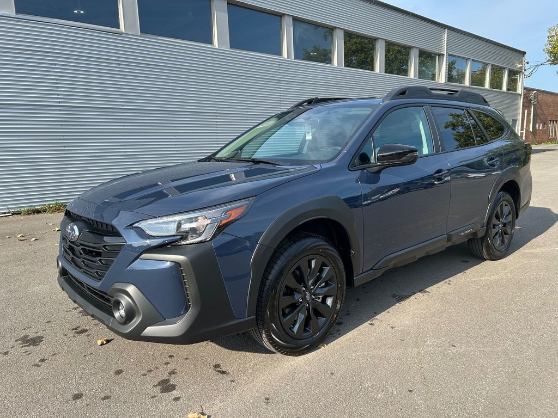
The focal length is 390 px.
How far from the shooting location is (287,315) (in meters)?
2.55

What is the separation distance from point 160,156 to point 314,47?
23.4 feet

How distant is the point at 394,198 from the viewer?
3109 millimetres

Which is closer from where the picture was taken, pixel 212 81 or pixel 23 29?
pixel 23 29

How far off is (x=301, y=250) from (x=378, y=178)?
0.95 m

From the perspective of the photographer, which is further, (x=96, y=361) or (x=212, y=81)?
(x=212, y=81)

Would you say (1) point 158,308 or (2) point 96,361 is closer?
(1) point 158,308

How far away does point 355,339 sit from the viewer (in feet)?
9.43

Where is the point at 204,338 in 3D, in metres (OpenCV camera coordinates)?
(-0.41, 0.72, 2.18)

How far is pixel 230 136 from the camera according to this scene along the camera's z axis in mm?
11648

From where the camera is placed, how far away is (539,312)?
129 inches

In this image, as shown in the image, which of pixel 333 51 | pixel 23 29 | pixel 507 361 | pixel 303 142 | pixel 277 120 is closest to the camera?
pixel 507 361

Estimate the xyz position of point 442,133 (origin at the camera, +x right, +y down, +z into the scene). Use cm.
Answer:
(158, -73, 381)

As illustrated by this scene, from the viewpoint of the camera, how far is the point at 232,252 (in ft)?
7.18

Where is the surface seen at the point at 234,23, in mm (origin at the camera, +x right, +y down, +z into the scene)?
(-1301, -5369, 11422)

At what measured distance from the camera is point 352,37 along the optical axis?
1529 cm

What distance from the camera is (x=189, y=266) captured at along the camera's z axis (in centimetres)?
207

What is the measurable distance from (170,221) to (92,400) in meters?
1.14

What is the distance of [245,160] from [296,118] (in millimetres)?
773

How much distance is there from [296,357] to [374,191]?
51.7 inches

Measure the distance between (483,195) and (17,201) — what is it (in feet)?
28.3

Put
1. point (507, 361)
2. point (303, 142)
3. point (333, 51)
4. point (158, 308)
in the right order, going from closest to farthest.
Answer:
point (158, 308)
point (507, 361)
point (303, 142)
point (333, 51)

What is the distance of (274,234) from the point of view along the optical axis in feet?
7.70
